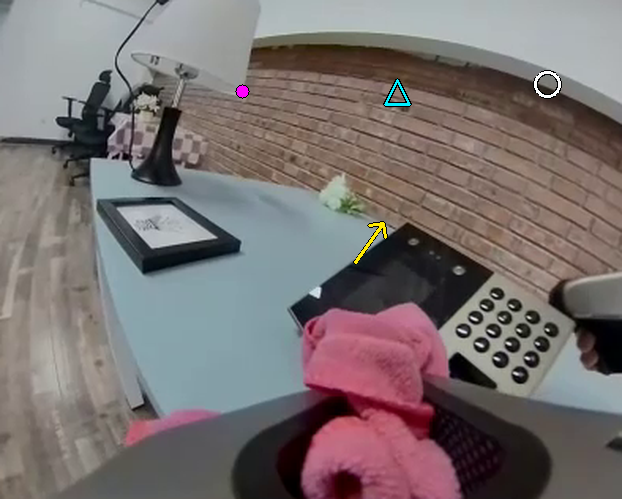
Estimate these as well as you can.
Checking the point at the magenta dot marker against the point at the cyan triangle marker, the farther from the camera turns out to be the point at the cyan triangle marker.
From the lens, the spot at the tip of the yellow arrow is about 0.839 m away.
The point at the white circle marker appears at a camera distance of 0.407 m.
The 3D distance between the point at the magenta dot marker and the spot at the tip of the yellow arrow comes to 0.622 m.
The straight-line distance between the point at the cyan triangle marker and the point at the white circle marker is 0.530 m.
